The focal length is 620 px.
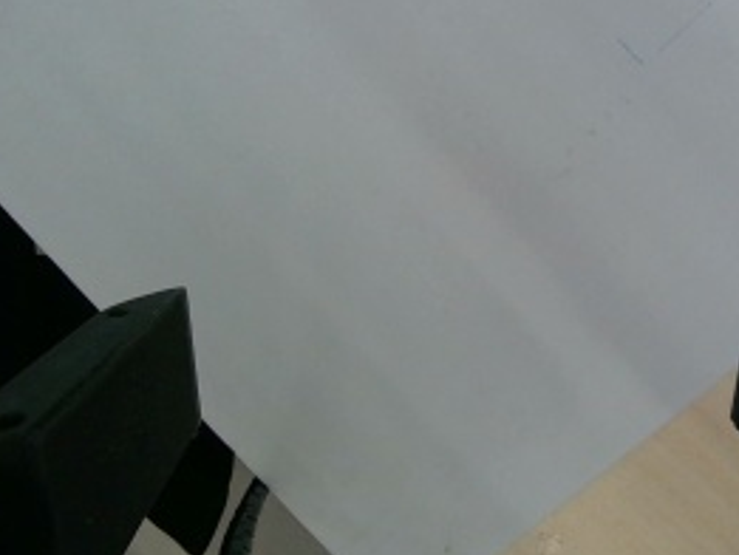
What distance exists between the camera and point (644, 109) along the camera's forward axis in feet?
0.92

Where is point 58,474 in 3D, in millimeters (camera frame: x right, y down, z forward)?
(-31, 20, 64)

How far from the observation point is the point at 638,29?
276 mm

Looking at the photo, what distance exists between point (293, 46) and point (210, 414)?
19.5 cm

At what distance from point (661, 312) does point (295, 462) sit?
7.97 inches

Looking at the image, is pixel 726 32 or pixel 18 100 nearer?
pixel 726 32

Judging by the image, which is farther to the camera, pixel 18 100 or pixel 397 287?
pixel 18 100

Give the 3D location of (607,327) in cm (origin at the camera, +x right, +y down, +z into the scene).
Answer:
(11.7, 2.4, 29.6)

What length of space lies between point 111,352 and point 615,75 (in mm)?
272

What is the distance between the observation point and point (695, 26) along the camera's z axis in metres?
0.27

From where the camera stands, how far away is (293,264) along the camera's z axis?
1.043 feet

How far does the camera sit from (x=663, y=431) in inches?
12.54

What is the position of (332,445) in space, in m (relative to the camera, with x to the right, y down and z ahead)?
(-0.019, 0.089, 0.326)

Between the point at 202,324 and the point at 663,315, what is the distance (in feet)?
0.77

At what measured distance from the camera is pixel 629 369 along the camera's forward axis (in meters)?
0.30

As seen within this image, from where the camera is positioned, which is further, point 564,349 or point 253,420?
point 253,420

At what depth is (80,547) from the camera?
6.8 centimetres

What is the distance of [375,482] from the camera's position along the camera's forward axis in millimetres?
325

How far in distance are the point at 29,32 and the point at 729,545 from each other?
18.06 inches

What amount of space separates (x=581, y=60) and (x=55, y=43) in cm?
26.4

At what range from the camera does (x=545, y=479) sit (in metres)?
0.31
